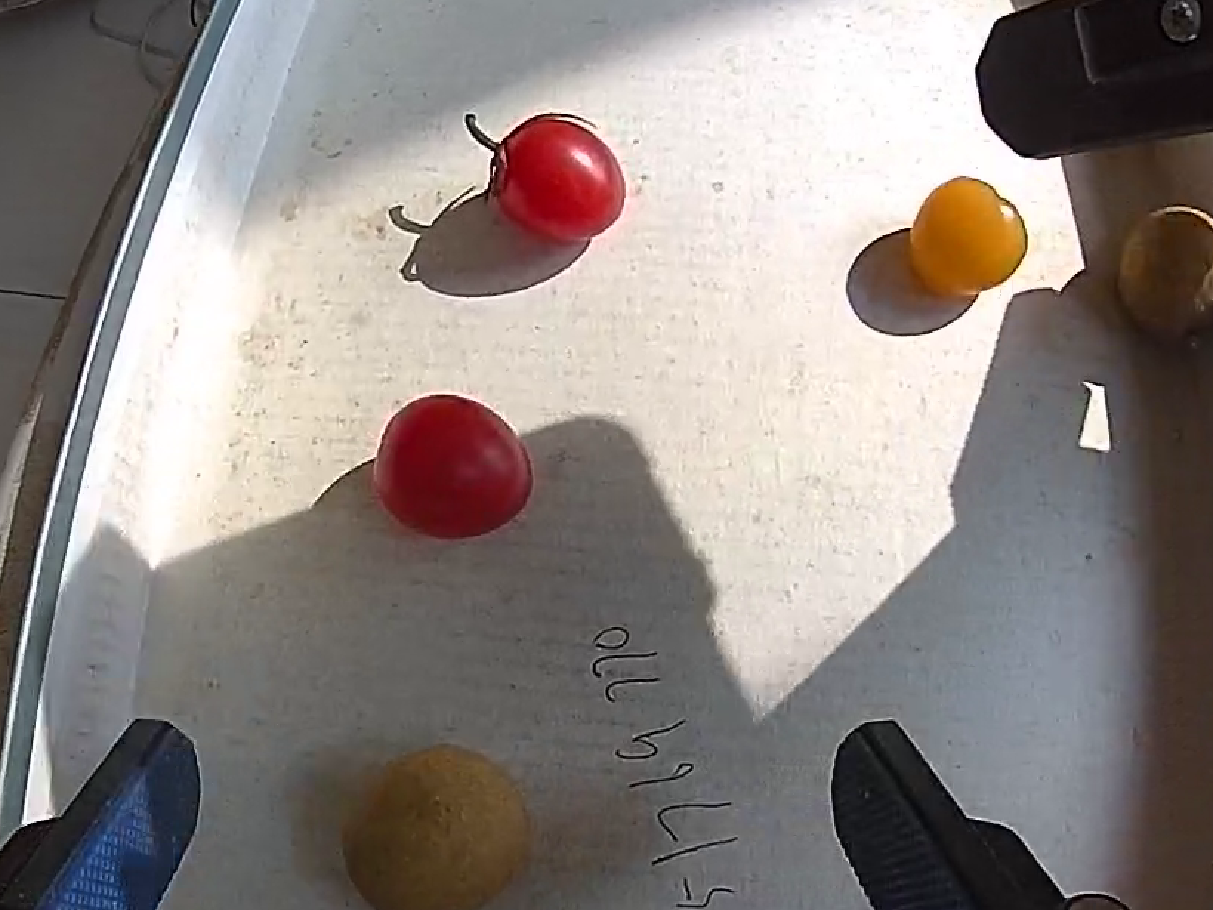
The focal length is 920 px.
Query: Suppose a bug flipped the camera feed horizontally. Would the red tomato seen at (450, 468) then show up to the right or left of the glossy yellow tomato seen at (968, 241)?
Result: Right
Query: If the red tomato seen at (450, 468) and the glossy yellow tomato seen at (968, 241) exchange spots in this image, where does the red tomato seen at (450, 468) sit relative to the glossy yellow tomato seen at (968, 241), left or right?
Result: Right
Query: If each half of the frame held a separate inventory, which half's inventory, left or right, would be missing the white tray seen at (1051, 542)?
Result: Left
